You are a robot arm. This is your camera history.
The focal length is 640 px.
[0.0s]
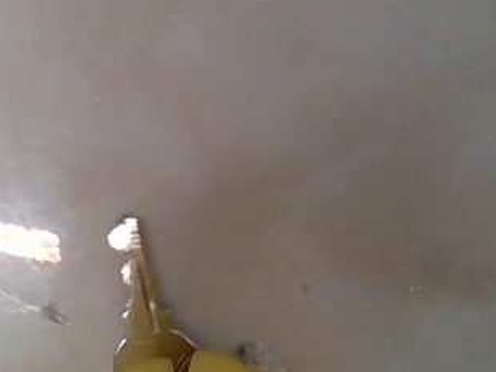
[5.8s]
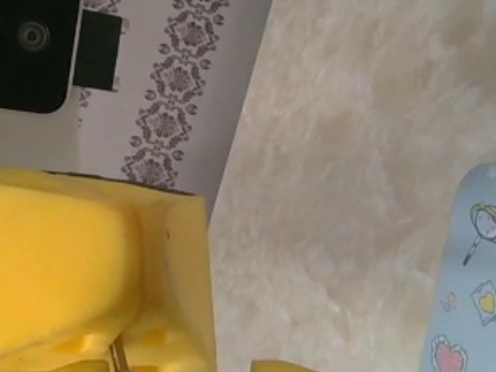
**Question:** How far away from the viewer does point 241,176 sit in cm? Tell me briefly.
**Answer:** That's 69.5 cm.

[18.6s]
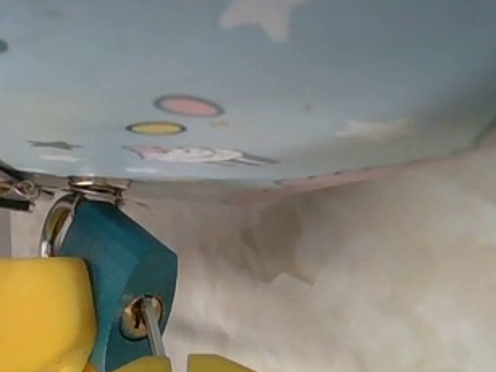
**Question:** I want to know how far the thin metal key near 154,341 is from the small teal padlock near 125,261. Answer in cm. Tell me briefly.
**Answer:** About 1.7 cm, straight-line.

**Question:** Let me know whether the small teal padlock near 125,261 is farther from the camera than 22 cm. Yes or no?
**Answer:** no

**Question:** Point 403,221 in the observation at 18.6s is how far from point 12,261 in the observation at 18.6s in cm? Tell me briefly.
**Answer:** About 10.2 cm, straight-line.

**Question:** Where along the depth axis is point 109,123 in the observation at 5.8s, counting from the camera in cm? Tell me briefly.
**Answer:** Approximately 75.1 cm.

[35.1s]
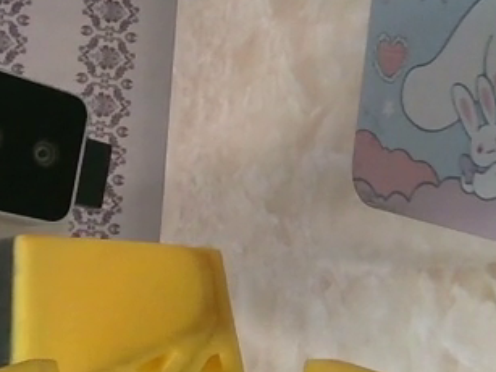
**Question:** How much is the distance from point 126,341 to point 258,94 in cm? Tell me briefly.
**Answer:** Just about 40.9 cm.

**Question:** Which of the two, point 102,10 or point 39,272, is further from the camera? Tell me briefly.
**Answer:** point 102,10

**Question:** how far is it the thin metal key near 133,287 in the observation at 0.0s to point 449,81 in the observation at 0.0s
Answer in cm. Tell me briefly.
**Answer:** It's about 5.2 cm.

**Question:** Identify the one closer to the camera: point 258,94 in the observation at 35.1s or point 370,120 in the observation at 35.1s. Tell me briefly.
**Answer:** Point 370,120 in the observation at 35.1s, it seems.

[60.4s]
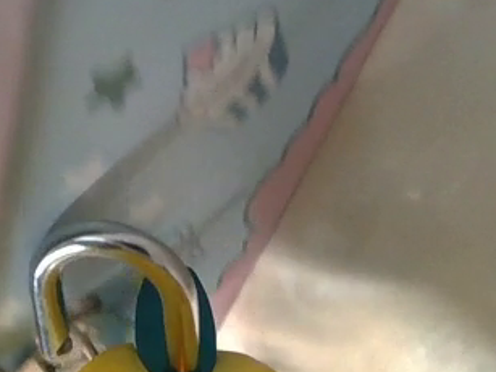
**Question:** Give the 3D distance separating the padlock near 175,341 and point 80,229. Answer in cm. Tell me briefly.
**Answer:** The distance is about 2.1 cm.

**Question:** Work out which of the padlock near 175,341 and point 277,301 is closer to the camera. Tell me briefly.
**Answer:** the padlock near 175,341

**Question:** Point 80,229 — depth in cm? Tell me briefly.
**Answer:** Roughly 7.9 cm.

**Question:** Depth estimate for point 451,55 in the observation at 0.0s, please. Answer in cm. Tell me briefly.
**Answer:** Point 451,55 in the observation at 0.0s sits about 8.3 cm away.

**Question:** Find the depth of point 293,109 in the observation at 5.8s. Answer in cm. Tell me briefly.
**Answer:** That's 62.6 cm.

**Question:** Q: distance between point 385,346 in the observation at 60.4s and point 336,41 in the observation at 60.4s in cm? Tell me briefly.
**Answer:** 5.1 cm

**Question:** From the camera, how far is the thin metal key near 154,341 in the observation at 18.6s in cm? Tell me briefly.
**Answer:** Roughly 11.4 cm from the viewpoint.

